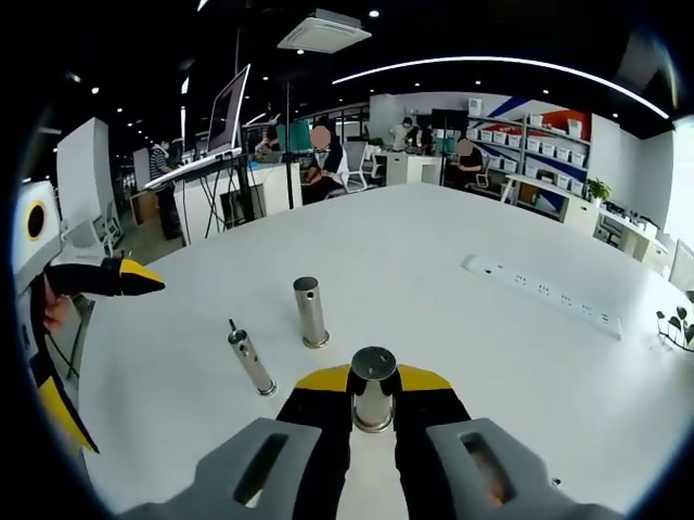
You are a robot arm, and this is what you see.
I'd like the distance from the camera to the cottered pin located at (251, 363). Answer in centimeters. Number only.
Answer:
12.8
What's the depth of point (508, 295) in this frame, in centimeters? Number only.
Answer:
25.6
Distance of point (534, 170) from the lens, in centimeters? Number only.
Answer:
334.4
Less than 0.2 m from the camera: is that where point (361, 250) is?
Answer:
nope
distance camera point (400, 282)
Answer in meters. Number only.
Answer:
0.286
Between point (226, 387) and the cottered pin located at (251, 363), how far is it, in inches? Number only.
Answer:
2.3
